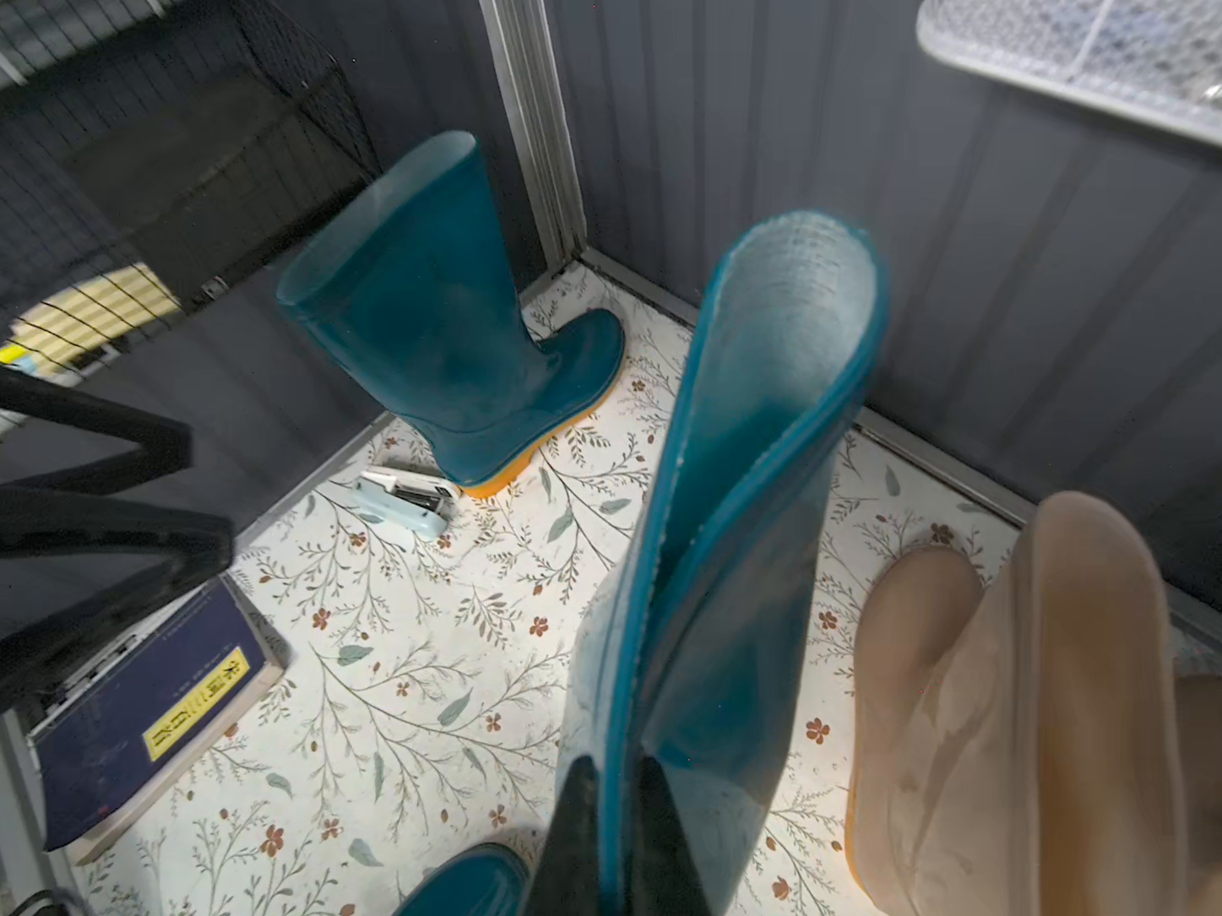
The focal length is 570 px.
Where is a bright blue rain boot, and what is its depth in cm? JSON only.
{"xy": [397, 284], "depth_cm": 37.3}
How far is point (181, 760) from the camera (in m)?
0.460
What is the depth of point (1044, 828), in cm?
17.2
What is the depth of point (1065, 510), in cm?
21.5
